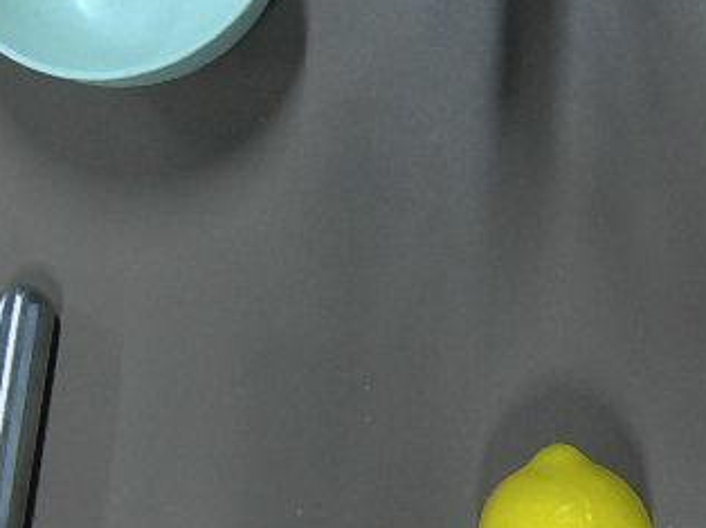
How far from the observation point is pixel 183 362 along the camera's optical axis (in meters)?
0.414

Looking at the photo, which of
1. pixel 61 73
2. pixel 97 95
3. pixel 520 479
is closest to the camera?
pixel 520 479

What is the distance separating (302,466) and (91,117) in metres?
0.166

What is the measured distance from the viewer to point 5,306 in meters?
0.408

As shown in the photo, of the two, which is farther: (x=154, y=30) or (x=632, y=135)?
(x=154, y=30)

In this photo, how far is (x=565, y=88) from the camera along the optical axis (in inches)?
15.98

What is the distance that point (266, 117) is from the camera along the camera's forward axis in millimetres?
423

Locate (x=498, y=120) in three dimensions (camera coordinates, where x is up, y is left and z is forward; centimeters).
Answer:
(5.6, -5.7, 40.8)

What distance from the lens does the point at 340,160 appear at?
416mm

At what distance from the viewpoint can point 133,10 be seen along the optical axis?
1.410 ft

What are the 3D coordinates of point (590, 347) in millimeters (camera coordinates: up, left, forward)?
(-32, -90, 390)

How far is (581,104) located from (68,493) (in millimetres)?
253

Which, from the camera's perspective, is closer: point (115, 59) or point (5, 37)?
point (5, 37)

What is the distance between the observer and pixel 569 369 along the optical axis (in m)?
0.390

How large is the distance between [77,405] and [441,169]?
0.172 metres

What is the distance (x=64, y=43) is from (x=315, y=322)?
5.67 inches

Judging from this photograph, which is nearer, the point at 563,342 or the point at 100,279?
the point at 563,342

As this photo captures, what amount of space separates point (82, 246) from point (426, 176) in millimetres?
141

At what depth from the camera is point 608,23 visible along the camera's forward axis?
40.7 centimetres

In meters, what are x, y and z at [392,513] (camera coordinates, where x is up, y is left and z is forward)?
(-0.096, -0.015, 0.393)

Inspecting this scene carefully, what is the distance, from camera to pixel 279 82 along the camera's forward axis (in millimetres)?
425

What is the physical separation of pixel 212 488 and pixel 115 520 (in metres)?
0.041

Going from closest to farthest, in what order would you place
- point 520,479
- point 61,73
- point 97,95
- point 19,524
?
point 520,479
point 61,73
point 19,524
point 97,95
